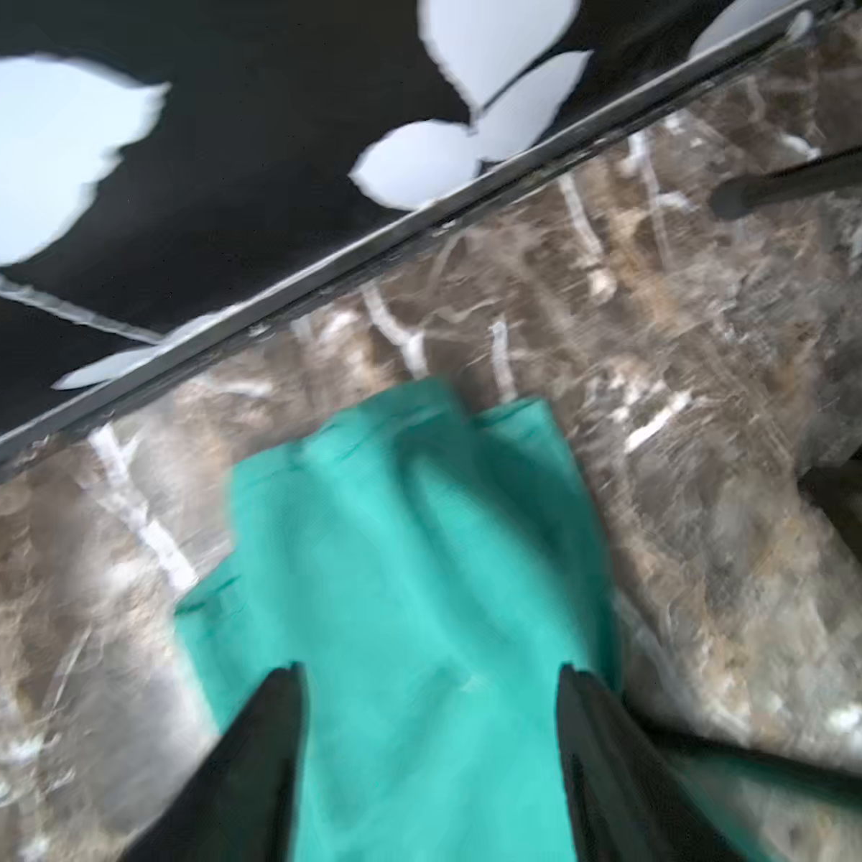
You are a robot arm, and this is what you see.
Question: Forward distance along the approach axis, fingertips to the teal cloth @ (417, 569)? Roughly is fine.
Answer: 8 cm

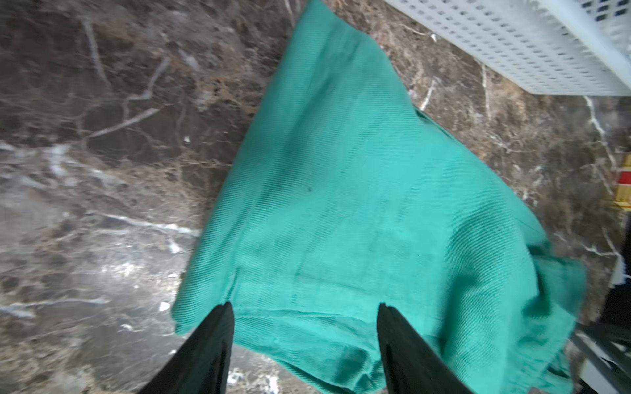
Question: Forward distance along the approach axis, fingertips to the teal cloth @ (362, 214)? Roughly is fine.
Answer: 9 cm

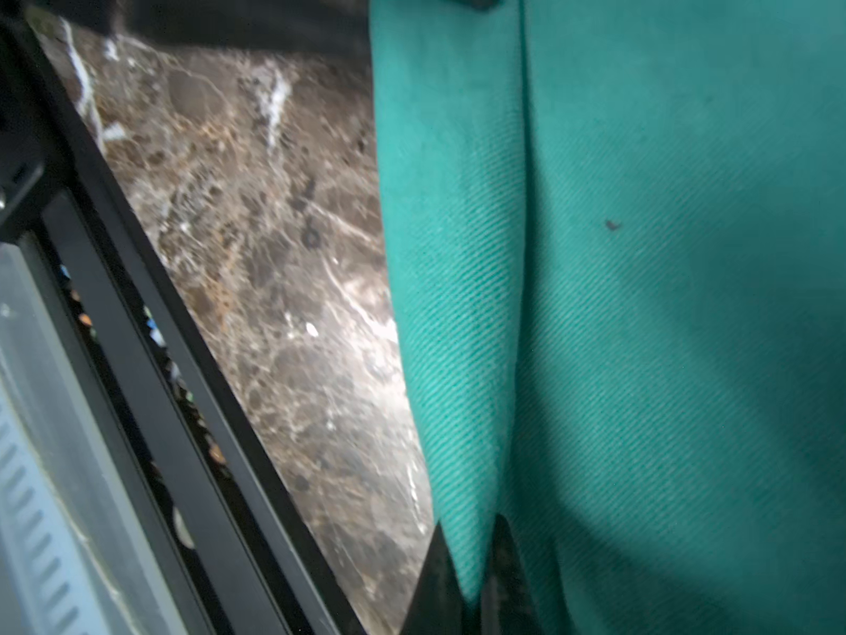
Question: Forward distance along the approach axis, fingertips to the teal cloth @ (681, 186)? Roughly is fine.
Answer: 3 cm

